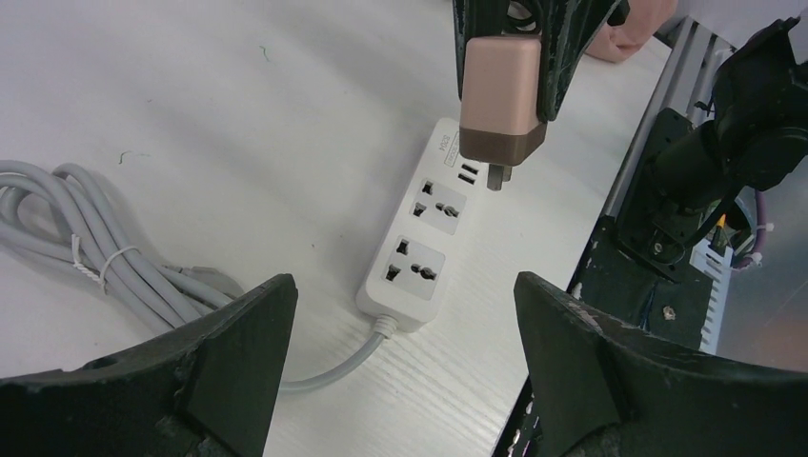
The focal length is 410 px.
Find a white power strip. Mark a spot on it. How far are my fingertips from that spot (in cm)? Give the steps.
Where the fingertips would meet: at (405, 281), depth ≈ 14.9 cm
White power strip: at (414, 266), depth ≈ 26.4 cm
Ahead = object depth − fingertip depth = 26.4 − 14.9 = 11.5 cm
Right of the fingertips ≈ 0.4 cm
Down from the fingertips ≈ 0.4 cm
Straight-line distance = √(ahead² + right² + down²) = √(11.5² + 0.4² + 0.4²) = 11.5 cm
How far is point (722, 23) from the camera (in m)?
0.531
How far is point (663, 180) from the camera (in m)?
0.367
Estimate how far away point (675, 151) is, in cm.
35.7
